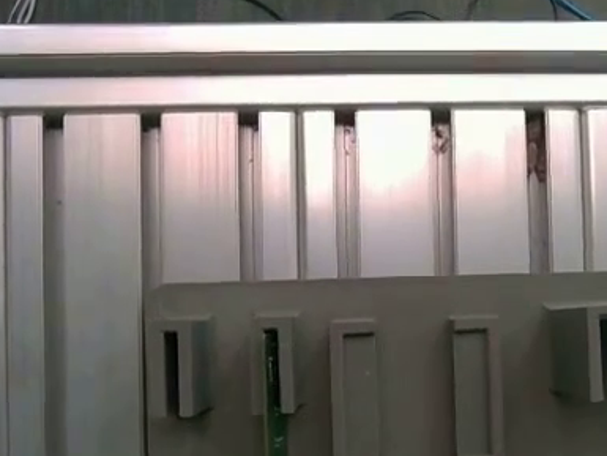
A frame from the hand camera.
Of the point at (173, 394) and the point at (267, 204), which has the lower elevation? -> The point at (267, 204)
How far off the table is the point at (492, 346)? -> 0.018m
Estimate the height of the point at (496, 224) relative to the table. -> 0.000m
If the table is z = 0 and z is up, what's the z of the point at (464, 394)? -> 0.016m
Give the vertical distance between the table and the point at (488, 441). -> 0.016m
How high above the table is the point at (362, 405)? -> 0.016m
